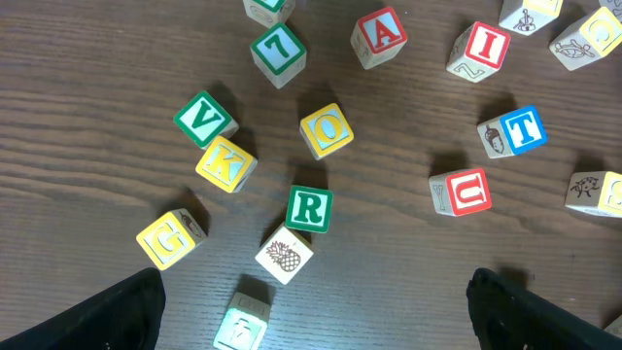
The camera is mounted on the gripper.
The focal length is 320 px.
1. Moving your eyes upward from the bottom of the picture, which do you hit first: the yellow-edged block at pixel [327, 132] or the wooden block at pixel [173, 234]?
the wooden block
2. Ranking the objects by how close they appear to the image's bottom edge, closest first, does the pineapple block at pixel [286, 253] rank above the yellow-edged block at pixel [327, 132]?
yes
3. Going by the picture, should the red-faced block at pixel [459, 188] be shifted left or right to make it less off-centre?
left
4. Should a gripper that must stay clear of the pineapple block at pixel [286, 253] avoid moving right from the red-faced block at pixel [459, 188], as seen by the camera?
no
5. Moving the wooden block at pixel [173, 234] away from the photo's centre by pushing: which side is the pusher on, left or right?
right
6. In the camera's view, should the gripper head left or right to get from the pineapple block at pixel [286, 253] to the wooden block at pixel [173, 234]?
left
